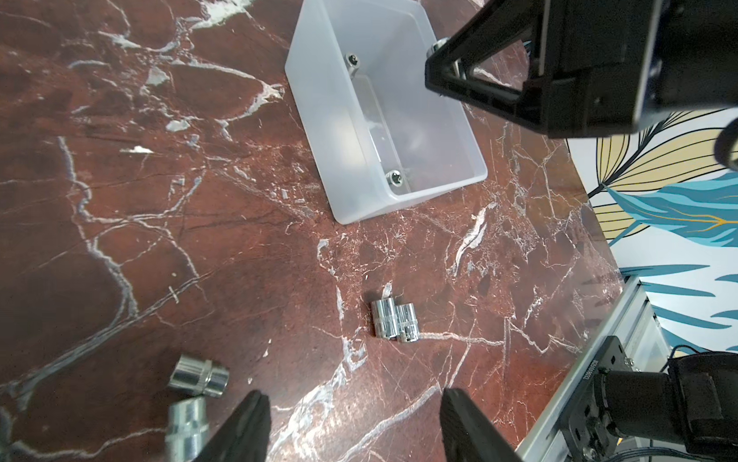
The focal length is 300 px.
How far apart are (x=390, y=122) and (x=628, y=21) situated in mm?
211

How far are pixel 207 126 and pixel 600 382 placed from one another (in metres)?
0.472

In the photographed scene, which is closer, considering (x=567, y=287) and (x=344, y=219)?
(x=344, y=219)

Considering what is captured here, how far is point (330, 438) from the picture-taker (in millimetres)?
184

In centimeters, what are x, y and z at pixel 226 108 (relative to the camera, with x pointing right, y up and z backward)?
(-9.9, 7.9, -20.2)

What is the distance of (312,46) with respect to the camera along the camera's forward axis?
0.196 meters

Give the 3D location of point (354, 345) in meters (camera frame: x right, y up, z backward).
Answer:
(-0.011, -0.075, -0.211)

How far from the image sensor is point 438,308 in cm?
26.8

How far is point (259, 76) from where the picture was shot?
22.4 centimetres

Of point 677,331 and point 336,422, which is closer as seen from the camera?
point 336,422

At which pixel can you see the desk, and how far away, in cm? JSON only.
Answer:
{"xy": [66, 197], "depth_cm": 14.0}

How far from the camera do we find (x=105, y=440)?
12.7 centimetres

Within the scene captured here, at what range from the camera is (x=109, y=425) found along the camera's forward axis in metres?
0.129

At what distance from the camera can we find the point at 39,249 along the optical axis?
0.427ft

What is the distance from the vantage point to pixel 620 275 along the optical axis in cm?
54.5

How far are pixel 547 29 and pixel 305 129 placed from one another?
164mm

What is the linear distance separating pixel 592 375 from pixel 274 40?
47.7 centimetres

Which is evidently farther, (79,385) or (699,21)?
(79,385)
